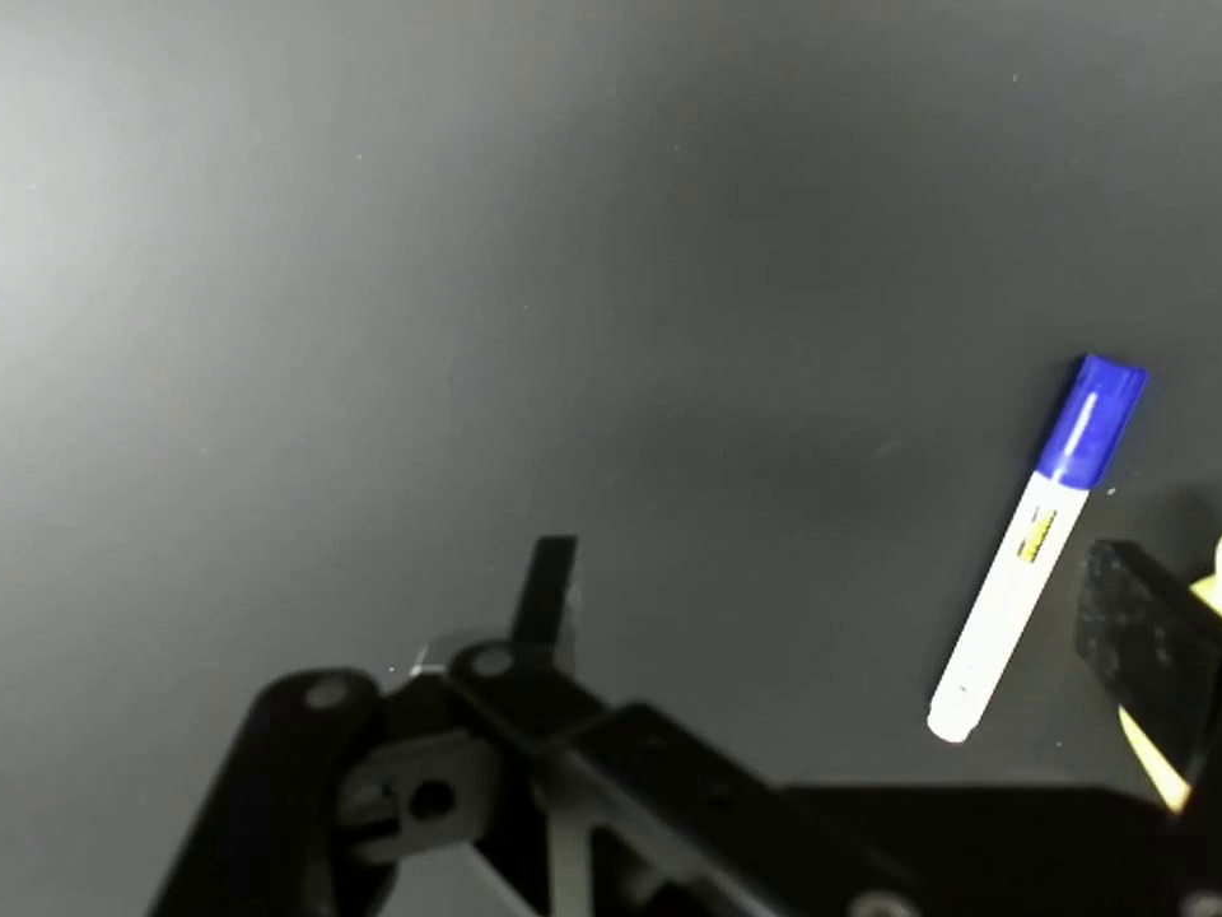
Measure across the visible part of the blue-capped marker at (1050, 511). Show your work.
Physical span ≈ 13.2 cm
Endpoints: (947, 741), (1117, 365)
Span in the image = sqrt((1117 - 947)^2 + (741 - 365)^2) = 413 px
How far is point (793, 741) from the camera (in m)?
0.326
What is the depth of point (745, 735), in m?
0.325
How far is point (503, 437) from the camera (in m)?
0.285
